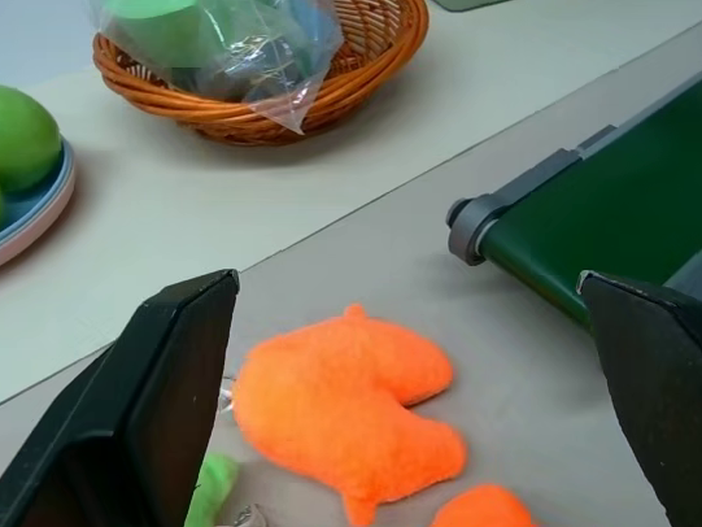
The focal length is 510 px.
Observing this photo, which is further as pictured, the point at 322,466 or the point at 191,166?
the point at 191,166

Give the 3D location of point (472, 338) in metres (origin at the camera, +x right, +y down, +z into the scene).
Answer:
(0.068, 0.042, 0.287)

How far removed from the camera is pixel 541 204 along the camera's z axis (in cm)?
27.1

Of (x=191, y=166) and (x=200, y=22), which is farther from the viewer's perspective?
(x=191, y=166)

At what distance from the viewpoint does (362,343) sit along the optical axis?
0.249 m

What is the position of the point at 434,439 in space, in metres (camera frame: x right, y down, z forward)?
(0.037, 0.079, 0.231)

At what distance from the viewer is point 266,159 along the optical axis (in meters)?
0.418

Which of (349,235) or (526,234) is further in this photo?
(349,235)

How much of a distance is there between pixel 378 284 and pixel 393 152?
14.0 cm

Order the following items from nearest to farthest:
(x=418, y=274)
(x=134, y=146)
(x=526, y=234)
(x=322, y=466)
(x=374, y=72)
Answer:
(x=322, y=466), (x=526, y=234), (x=418, y=274), (x=374, y=72), (x=134, y=146)

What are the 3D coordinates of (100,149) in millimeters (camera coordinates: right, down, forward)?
(-216, -98, 444)

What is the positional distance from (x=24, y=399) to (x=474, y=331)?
10.11 inches

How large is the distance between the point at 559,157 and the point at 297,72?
7.24 inches

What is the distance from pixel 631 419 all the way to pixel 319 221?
0.296 m

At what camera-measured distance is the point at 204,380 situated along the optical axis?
0.083 meters

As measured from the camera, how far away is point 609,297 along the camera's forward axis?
92 millimetres

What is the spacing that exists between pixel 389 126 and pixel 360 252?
0.486 feet

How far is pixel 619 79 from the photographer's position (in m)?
0.461

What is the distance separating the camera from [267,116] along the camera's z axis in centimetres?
36.7

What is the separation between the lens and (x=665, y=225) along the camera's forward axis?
0.254m

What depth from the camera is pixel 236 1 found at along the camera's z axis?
14.02 inches

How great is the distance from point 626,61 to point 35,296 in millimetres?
542

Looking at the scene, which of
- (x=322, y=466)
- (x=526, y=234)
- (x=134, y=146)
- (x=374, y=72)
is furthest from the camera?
(x=134, y=146)
